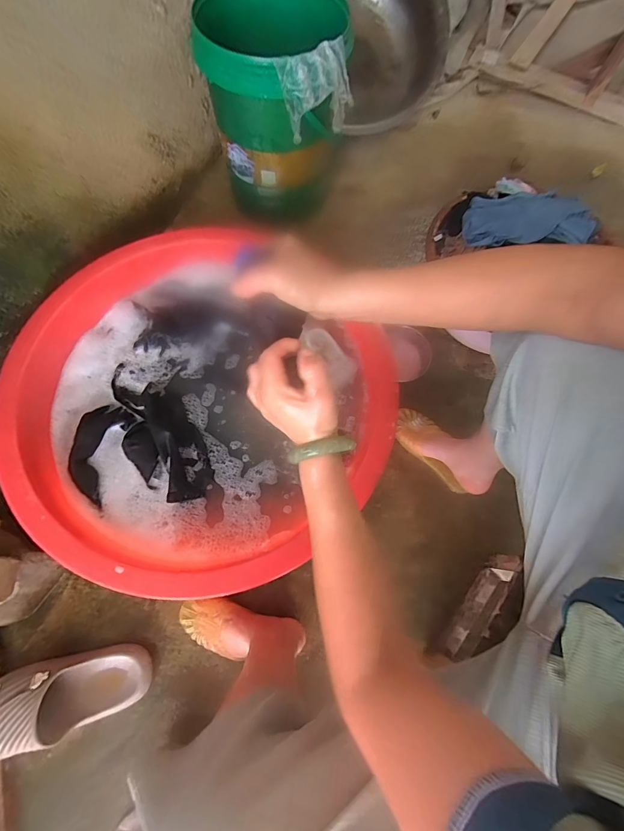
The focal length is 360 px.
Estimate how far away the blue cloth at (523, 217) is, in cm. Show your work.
Endpoints: (461, 226), (597, 221)
Actual span: about 24.8 cm
Span in pixels = sqrt((597 - 461)^2 + (226 - 221)^2) = 136 px
Depth = focal length * actual span / span in pixels = 360 * 24.8 / 136 = 65.6 cm
